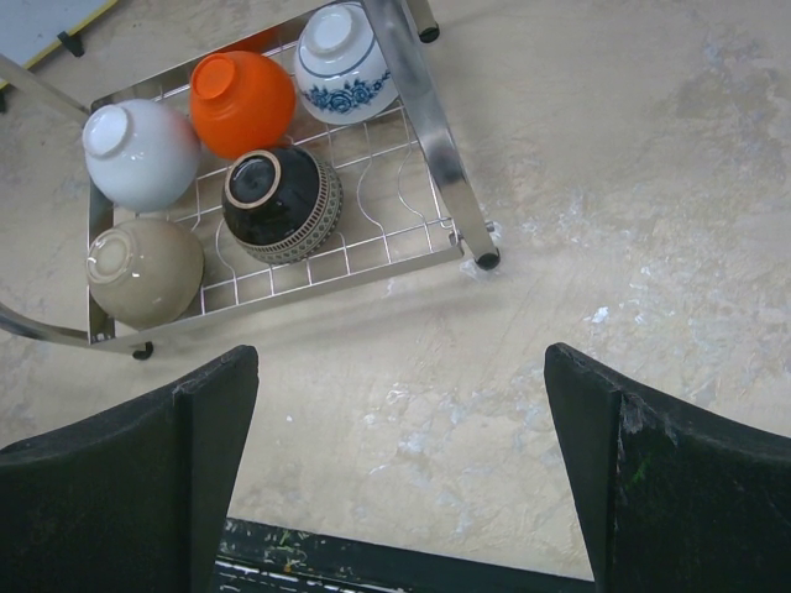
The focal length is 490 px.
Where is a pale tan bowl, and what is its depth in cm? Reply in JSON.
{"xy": [143, 266], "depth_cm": 42.7}
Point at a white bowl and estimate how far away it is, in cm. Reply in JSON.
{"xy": [141, 145], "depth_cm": 45.8}
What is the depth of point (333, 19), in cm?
42.2
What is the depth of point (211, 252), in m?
0.534
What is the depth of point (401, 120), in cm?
50.2
